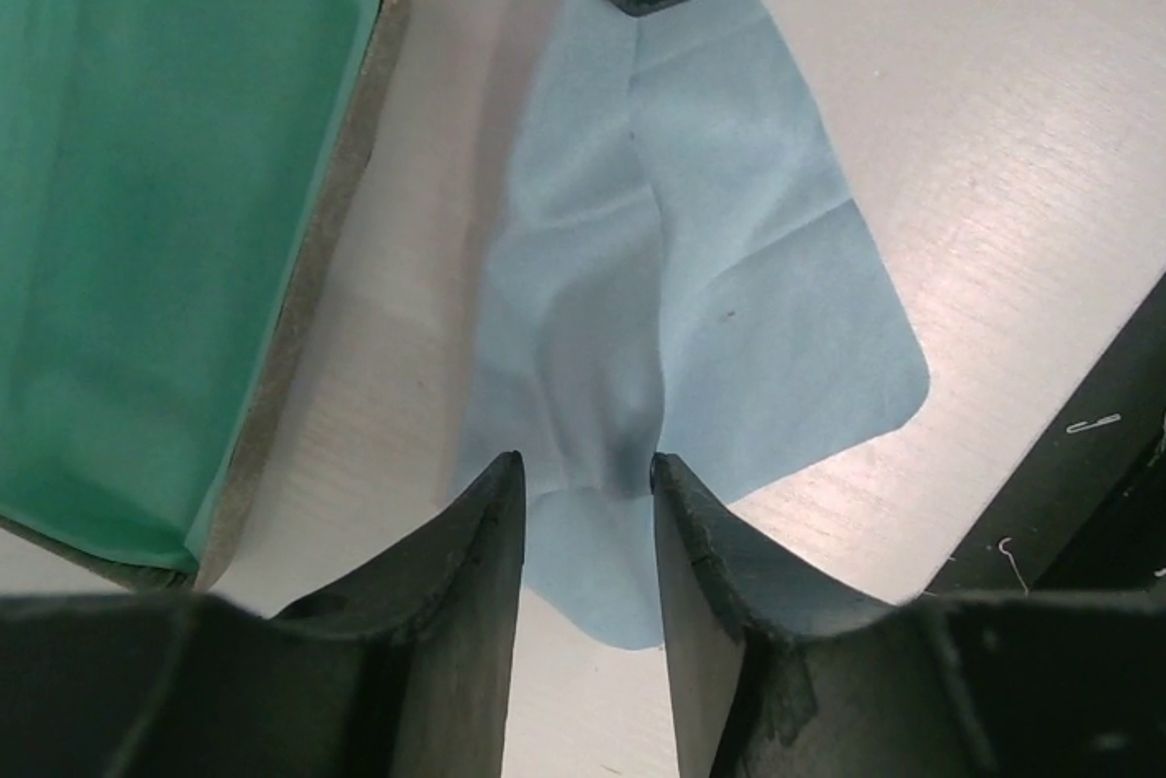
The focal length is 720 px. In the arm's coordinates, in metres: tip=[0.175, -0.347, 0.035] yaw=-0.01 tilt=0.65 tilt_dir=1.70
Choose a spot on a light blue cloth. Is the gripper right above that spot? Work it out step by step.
Light blue cloth: pixel (692, 331)
Where the gripper would land: (597, 441)
Gap right in the picture ≈ 0.022 m
Gap up in the picture ≈ 0.026 m
Picture right, in the arm's axes = (cos(yaw), sin(yaw)) = (cos(-0.01), sin(-0.01)) = (1.000, -0.010)
Picture up, in the arm's axes = (-sin(yaw), cos(yaw)) = (0.010, 1.000)
Move = gap right × picture right + gap up × picture up = 0.022 × (1.000, -0.010) + 0.026 × (0.010, 1.000) = (0.022, 0.026) m
Goal = tip + move = (0.175, -0.347) + (0.022, 0.026) = (0.197, -0.321) m
Distance to move = √(0.022² + 0.026²) = 0.034 m
Lined up (within 0.02 m)? 0.034 ≥ 0.02, so no
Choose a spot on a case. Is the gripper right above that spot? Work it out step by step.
Case: pixel (136, 123)
Where the gripper would land: (597, 441)
Gap right in the picture ≈ -0.106 m
Gap up in the picture ≈ 0.074 m
Picture right, in the arm's axes = (cos(yaw), sin(yaw)) = (cos(-0.01), sin(-0.01)) = (1.000, -0.010)
Picture up, in the arm's axes = (-sin(yaw), cos(yaw)) = (0.010, 1.000)
Move = gap right × picture right + gap up × picture up = -0.106 × (1.000, -0.010) + 0.074 × (0.010, 1.000) = (-0.105, 0.075) m
Goal = tip + move = (0.175, -0.347) + (-0.105, 0.075) = (0.070, -0.272) m
Distance to move = √((-0.105)² + 0.075²) = 0.129 m
Lined up (within 0.02 m)? 0.129 ≥ 0.02, so no
